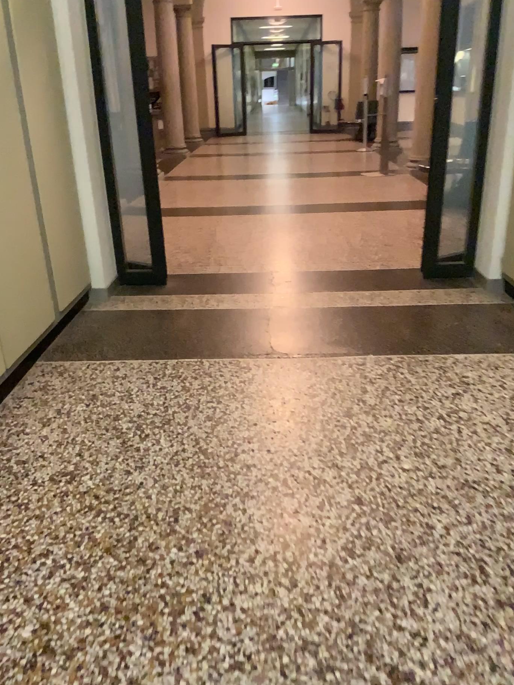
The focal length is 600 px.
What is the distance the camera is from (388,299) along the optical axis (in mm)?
3759

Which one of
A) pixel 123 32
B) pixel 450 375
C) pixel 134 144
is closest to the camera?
pixel 450 375

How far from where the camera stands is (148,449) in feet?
7.63

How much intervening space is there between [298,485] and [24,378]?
1519mm

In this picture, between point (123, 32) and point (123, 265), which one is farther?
point (123, 265)

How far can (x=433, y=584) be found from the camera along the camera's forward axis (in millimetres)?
1662

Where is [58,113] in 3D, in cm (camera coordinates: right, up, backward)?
(-109, 126, -331)

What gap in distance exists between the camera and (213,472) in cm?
218

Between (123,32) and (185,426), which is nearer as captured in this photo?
(185,426)

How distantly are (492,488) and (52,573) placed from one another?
4.69 feet

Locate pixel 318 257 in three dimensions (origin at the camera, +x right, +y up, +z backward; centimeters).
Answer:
(47, 66, -467)

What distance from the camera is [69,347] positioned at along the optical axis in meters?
3.22

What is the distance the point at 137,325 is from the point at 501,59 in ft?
8.52

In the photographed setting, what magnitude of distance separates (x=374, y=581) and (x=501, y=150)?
282 cm

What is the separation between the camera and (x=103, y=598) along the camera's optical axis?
1.65 metres

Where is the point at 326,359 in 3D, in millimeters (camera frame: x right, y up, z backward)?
(347, -83, -3013)

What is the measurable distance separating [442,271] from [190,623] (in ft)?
10.4

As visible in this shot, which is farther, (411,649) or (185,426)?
(185,426)

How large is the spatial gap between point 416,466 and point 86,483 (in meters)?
1.18

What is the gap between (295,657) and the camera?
1.47m

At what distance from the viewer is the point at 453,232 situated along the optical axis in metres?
4.46

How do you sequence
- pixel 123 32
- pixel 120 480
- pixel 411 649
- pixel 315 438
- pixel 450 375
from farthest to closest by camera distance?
pixel 123 32 → pixel 450 375 → pixel 315 438 → pixel 120 480 → pixel 411 649

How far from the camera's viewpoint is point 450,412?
251cm
